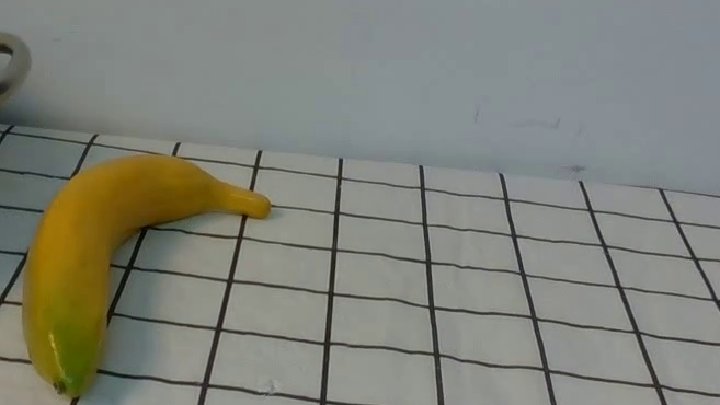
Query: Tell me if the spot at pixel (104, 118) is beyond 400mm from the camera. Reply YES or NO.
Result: YES
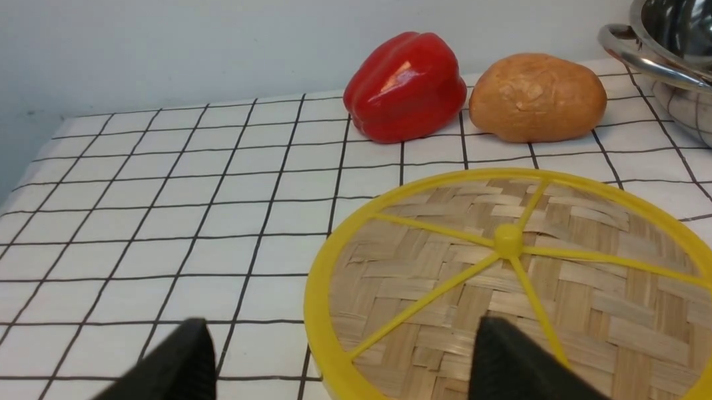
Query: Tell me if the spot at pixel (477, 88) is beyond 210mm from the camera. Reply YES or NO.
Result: YES
